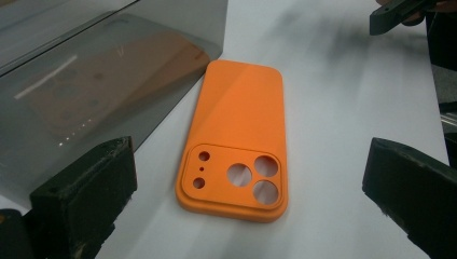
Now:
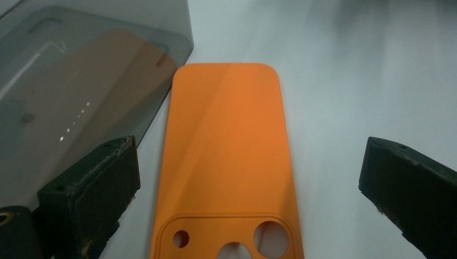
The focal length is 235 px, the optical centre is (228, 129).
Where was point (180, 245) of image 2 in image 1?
[203, 159]
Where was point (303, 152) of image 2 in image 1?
[295, 126]
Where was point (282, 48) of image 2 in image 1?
[288, 61]
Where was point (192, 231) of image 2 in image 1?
[212, 153]
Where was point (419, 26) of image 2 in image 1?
[391, 63]
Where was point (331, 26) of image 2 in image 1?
[326, 53]
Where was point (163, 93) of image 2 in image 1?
[197, 76]
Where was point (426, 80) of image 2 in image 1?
[391, 96]
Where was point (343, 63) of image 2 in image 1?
[331, 77]
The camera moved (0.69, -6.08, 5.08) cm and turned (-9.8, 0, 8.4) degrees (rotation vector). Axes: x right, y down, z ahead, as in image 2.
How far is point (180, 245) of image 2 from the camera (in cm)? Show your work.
In image 1: (203, 159)
Lens distortion: small
With the camera's turn undone = (203, 159) rotated by (9.8, 0, -8.4) degrees = (205, 122)
Disparity in y = 122 - 245 = -123 px
Pixels from centre = 122 - 129 = -7 px
Depth = (focal length * move down - pixels from centre * move ahead) / disparity = (235 * (-6.08) - (-7) * 5.08) / (-123) = (-1428.8 - (-35.56)) / (-123) = -1393.24 / (-123) = 11.3 cm
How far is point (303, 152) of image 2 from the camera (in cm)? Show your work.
In image 1: (295, 126)
Lens distortion: small
With the camera's turn undone = (295, 126) rotated by (9.8, 0, -8.4) degrees = (292, 75)
Disparity in y = 75 - 152 = -77 px
Pixels from centre = 75 - 129 = -54 px
Depth = (focal length * move down - pixels from centre * move ahead) / disparity = (235 * (-6.08) - (-54) * 5.08) / (-77) = (-1428.8 - (-274.32)) / (-77) = -1154.48 / (-77) = 15.0 cm
